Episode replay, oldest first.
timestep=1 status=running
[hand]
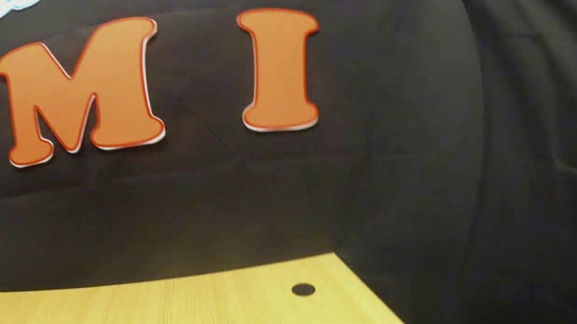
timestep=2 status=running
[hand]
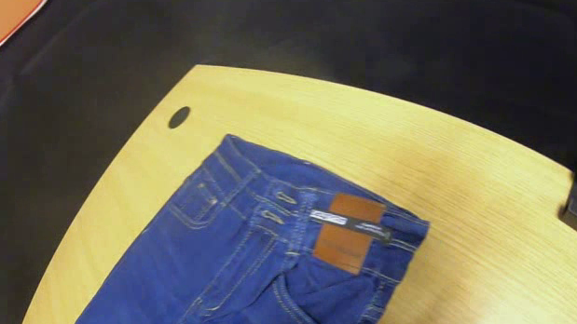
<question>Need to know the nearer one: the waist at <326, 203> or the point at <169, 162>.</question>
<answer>the waist at <326, 203></answer>
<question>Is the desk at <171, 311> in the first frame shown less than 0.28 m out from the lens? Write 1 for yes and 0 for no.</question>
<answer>0</answer>
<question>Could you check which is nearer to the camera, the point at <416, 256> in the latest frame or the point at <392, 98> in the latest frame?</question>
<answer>the point at <416, 256> in the latest frame</answer>
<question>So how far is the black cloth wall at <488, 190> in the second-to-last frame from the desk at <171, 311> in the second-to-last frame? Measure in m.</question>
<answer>0.795 m</answer>
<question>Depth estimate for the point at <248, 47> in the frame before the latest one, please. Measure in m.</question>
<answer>0.548 m</answer>
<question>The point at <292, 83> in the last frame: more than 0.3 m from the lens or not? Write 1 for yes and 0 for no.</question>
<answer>1</answer>
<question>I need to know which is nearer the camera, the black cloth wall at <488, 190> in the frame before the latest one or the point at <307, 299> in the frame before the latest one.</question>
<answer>the point at <307, 299> in the frame before the latest one</answer>
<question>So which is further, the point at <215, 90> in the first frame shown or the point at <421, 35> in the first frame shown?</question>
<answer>the point at <421, 35> in the first frame shown</answer>
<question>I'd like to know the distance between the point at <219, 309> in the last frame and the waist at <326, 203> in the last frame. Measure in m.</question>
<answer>0.147 m</answer>
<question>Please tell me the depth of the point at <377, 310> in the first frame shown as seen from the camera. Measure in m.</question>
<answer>0.476 m</answer>
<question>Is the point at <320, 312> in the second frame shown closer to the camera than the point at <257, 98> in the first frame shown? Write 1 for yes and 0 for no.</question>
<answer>1</answer>
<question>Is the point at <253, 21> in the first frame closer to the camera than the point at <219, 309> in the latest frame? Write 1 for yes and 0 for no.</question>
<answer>0</answer>
